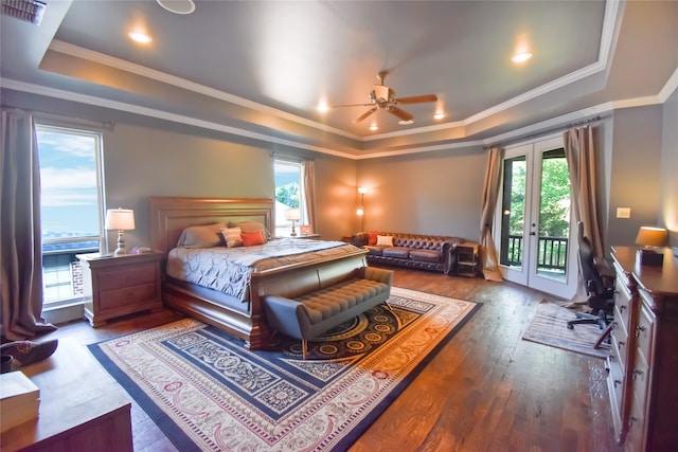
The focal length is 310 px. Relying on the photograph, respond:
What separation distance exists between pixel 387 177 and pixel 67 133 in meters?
5.88

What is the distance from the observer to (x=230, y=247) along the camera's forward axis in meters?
4.41

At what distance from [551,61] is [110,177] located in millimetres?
5247

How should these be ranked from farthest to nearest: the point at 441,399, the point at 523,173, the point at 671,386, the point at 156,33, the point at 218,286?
the point at 523,173 > the point at 218,286 > the point at 156,33 > the point at 441,399 > the point at 671,386

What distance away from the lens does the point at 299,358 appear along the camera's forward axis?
9.31 ft

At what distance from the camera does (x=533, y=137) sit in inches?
200

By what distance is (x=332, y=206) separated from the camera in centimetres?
733

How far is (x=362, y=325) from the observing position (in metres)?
3.58

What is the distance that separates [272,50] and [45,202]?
3.11 metres

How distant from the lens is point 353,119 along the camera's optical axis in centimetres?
555

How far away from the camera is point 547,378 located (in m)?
2.53

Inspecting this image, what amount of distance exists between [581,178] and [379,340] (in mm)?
3477

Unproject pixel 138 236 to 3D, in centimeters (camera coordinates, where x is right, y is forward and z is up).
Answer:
(-270, 420, -14)

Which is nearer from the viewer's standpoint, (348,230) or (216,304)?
(216,304)

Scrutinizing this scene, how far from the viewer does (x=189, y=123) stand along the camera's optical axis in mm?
4652

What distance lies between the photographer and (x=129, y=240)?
4.12m

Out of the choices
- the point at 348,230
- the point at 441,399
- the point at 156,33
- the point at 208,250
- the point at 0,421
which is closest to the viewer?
the point at 0,421

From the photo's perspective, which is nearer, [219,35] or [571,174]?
[219,35]

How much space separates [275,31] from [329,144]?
12.4 ft

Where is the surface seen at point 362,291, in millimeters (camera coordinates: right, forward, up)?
(270, 3529, -743)

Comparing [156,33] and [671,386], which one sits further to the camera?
[156,33]

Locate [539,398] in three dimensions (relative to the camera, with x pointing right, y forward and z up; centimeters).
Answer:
(145, 226, -125)

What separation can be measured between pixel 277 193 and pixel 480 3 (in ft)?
15.3
